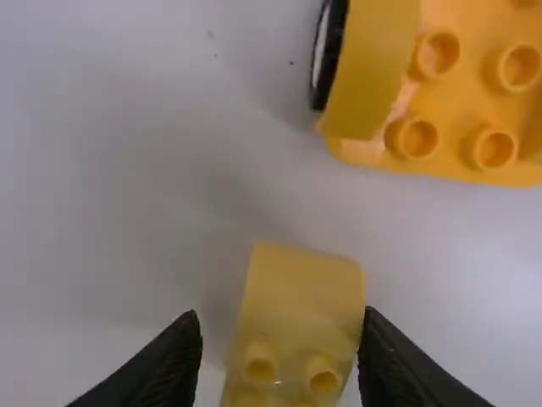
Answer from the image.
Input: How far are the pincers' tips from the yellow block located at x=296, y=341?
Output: 1.7 centimeters
